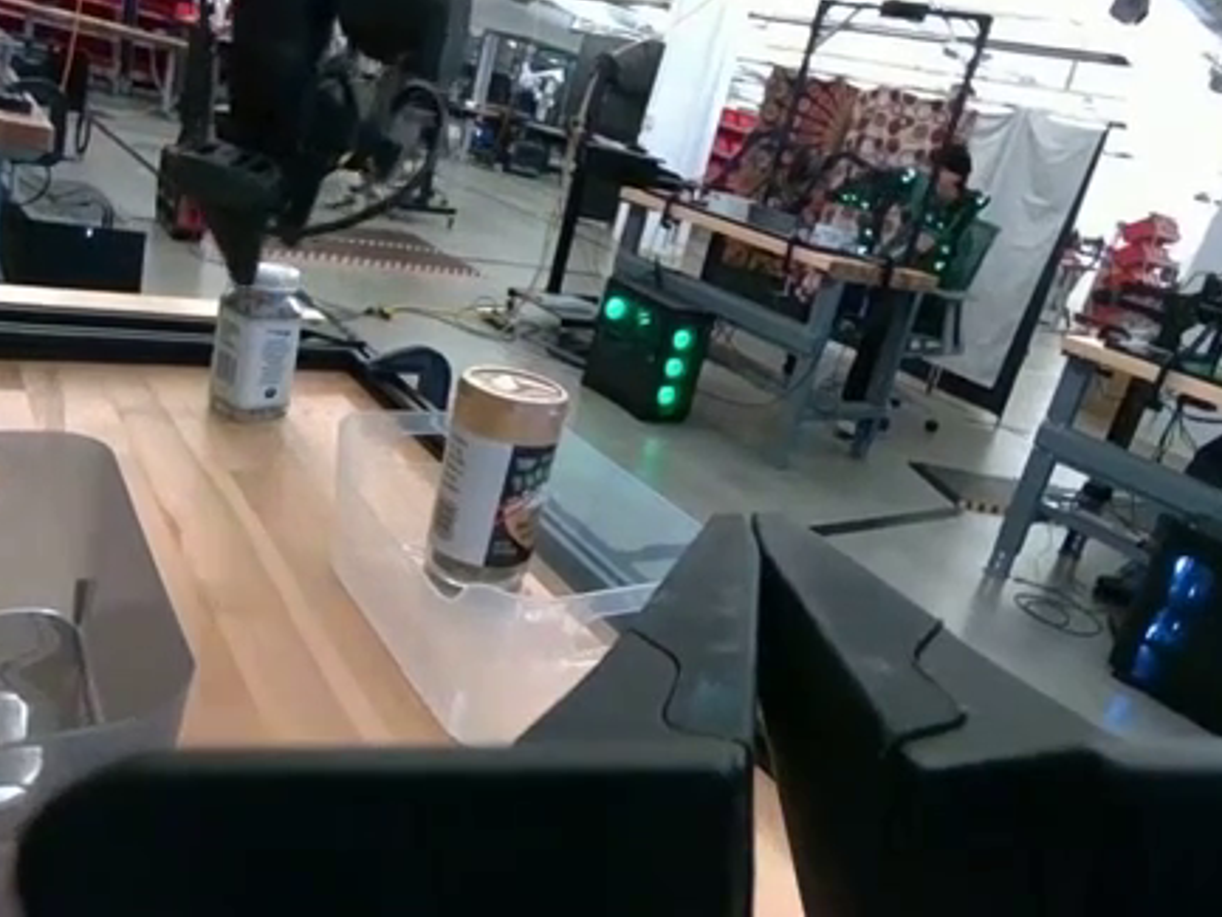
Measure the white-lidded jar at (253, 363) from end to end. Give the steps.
Real size ≈ 11.4 cm
Opposite edges: (246, 418), (268, 264)
Apparent size = sqrt((268 - 246)^2 + (418 - 264)^2) = 156 px
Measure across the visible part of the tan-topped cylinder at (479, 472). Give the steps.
Real size ≈ 5.4 cm
Opposite edges: (443, 464), (542, 488)
Apparent size = sqrt((542 - 443)^2 + (488 - 464)^2) = 102 px
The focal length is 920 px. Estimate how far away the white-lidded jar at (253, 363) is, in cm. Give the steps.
Distance = focal length * real size / apparent size = 920 * 11.4 / 156 = 67.2 cm
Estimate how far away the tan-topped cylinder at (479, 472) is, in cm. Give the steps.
Distance = focal length * real size / apparent size = 920 * 5.4 / 102 = 48.7 cm
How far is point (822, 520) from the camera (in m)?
3.169
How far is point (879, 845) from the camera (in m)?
0.064
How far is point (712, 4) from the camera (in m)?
4.222
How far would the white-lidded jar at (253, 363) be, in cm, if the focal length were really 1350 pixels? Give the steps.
Distance = focal length * real size / apparent size = 1350 * 11.4 / 156 = 98.7 cm
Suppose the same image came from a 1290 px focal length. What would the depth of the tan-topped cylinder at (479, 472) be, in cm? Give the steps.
Distance = focal length * real size / apparent size = 1290 * 5.4 / 102 = 68.3 cm
